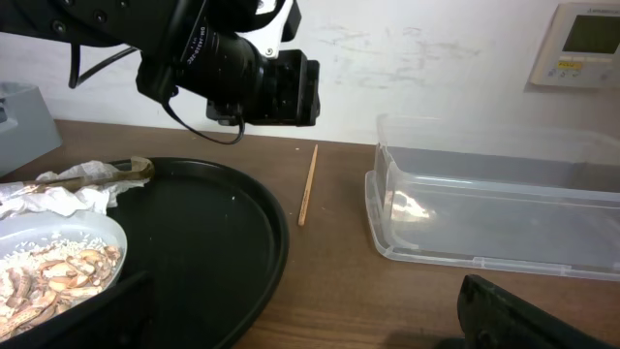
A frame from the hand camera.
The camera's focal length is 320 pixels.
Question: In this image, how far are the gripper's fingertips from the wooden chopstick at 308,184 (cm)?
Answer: 38.5

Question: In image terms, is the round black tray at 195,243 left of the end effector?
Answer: Yep

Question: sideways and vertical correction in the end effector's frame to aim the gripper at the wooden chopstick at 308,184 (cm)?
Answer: left: 0.1, down: 14.3

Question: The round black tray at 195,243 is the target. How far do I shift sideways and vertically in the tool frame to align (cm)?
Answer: left: 12.7, down: 14.6

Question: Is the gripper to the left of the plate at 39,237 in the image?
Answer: Nope

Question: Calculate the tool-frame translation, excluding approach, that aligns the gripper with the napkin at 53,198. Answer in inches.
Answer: left: 11.2, down: 3.9

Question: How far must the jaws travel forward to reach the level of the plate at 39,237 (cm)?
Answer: 18.9

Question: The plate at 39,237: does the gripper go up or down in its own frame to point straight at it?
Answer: down

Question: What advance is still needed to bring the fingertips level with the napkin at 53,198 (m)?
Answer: 0.232

